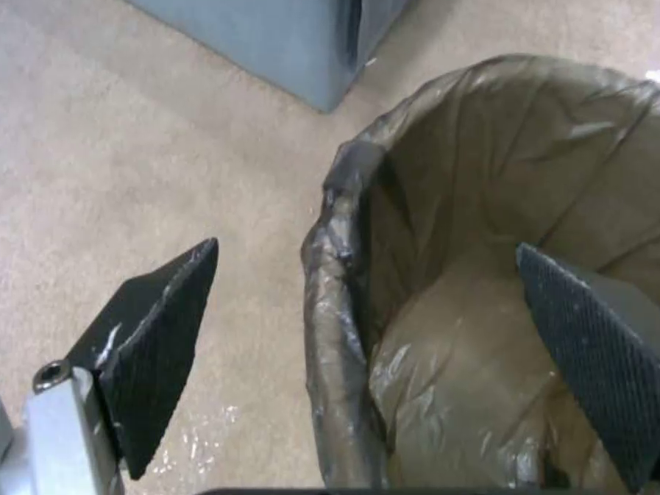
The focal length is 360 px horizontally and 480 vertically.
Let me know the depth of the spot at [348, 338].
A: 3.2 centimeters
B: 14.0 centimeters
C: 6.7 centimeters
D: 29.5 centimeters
B
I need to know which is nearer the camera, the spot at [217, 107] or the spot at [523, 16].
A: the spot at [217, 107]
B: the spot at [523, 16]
A
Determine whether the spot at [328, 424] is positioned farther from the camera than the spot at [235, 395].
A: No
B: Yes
A
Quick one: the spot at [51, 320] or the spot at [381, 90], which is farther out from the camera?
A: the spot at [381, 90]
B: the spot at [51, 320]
A
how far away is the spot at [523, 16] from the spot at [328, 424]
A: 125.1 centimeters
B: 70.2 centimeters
B
